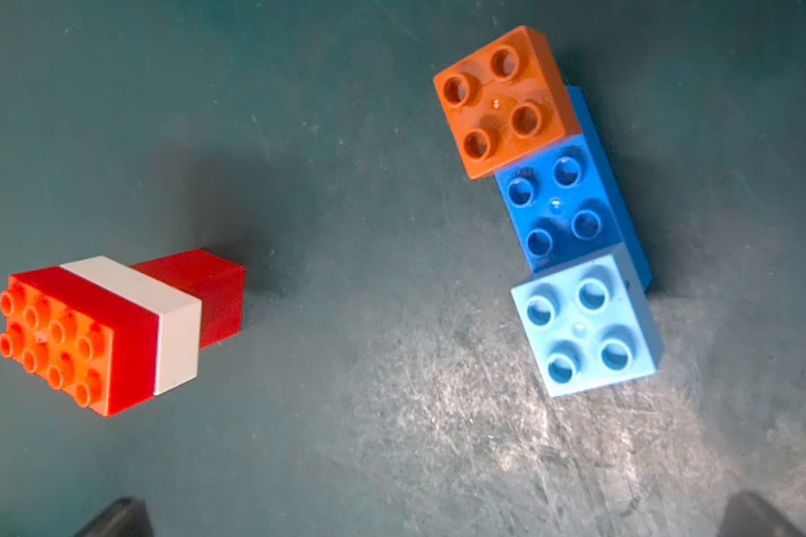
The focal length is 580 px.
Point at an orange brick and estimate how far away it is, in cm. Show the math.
Pixel: (504, 97)
Edges: (449, 124), (561, 77)
Size in pixels = sqrt((561 - 449)^2 + (124 - 77)^2) = 121 px
True size: about 3.4 cm
Distance from the camera = focal length * true size / size in pixels = 580 * 3.4 / 121 = 16.3 cm
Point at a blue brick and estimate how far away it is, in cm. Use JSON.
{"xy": [584, 310], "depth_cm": 15.9}
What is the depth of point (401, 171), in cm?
23.1
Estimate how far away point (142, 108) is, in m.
0.298
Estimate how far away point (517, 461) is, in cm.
22.1
